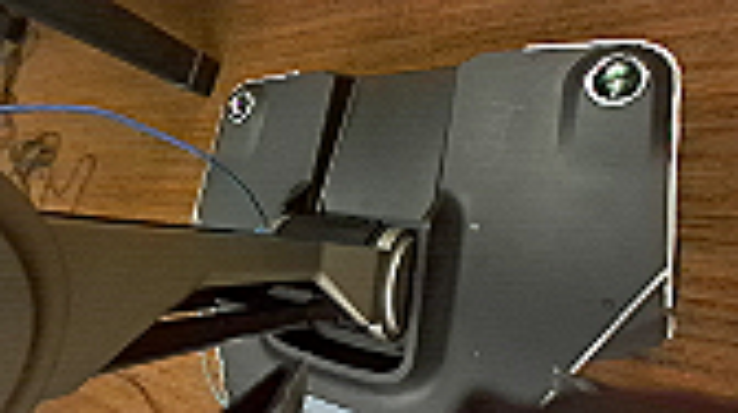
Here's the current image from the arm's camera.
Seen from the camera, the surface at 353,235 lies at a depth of 41.6 cm.
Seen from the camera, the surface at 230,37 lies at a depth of 101.5 cm.
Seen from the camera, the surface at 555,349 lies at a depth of 38.7 cm.
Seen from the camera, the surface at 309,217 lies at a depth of 46.3 cm.
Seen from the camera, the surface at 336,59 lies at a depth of 82.7 cm.
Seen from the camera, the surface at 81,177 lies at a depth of 125.1 cm.
